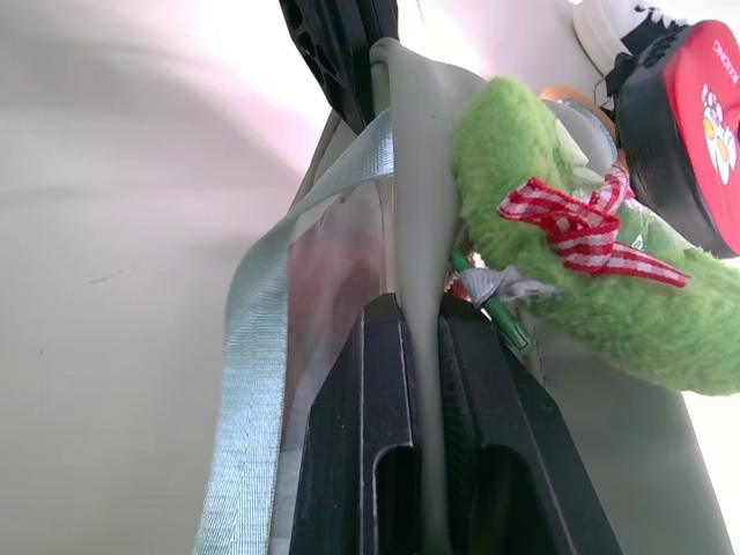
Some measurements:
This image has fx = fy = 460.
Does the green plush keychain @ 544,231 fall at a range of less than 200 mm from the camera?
yes
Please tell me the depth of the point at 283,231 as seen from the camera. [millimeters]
Somewhere near 132 mm.
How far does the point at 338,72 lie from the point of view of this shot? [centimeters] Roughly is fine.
Its depth is about 12 cm.
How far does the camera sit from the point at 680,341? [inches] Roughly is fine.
Approximately 3 in.
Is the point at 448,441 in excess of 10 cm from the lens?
no
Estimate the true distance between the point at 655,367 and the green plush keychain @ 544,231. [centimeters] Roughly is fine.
approx 3 cm
